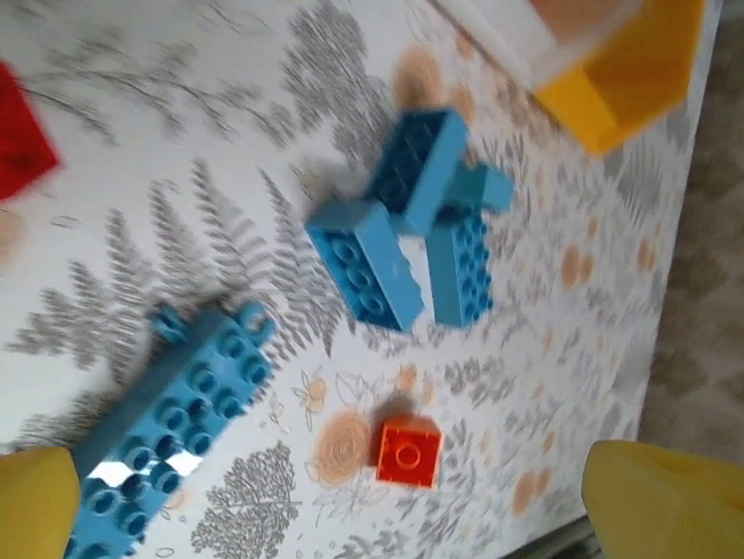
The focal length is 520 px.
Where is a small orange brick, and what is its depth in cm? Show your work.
Pixel: (407, 451)
Opposite edges: (403, 485), (414, 419)
Size in the image = √((414 − 403)² + (485 − 419)²) = 67 px
Actual size ≈ 3.6 cm
Depth = focal length × actual size ÷ size in the image = 520 × 3.6 ÷ 67 = 27.9 cm
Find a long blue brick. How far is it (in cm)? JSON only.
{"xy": [171, 436], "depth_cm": 18.1}
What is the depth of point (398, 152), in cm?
26.3
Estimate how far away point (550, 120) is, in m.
0.389
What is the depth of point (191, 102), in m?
0.188
